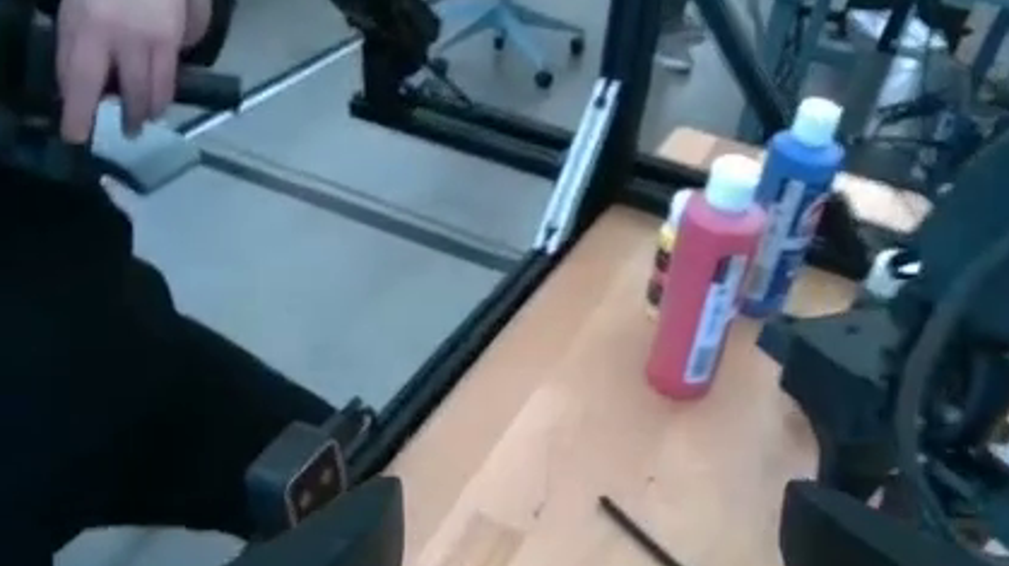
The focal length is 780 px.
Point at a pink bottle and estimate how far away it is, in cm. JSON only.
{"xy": [721, 225], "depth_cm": 45.0}
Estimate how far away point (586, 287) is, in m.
0.625
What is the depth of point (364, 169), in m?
2.359
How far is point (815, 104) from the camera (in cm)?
51.8
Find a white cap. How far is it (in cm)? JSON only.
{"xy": [733, 169], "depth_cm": 44.3}
